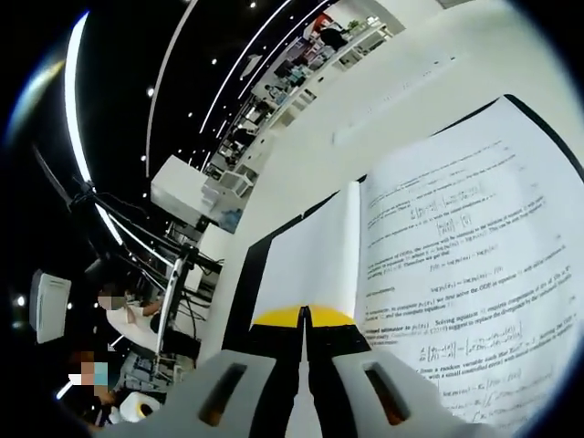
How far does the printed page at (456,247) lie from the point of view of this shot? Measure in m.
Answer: approx. 0.081 m
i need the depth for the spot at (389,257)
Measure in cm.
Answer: approx. 11.7 cm
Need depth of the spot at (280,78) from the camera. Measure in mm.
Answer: approx. 4285 mm
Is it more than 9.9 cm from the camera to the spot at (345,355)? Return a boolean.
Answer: false
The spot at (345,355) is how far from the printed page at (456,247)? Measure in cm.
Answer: approx. 8.3 cm
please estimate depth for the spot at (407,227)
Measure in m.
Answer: approx. 0.115 m
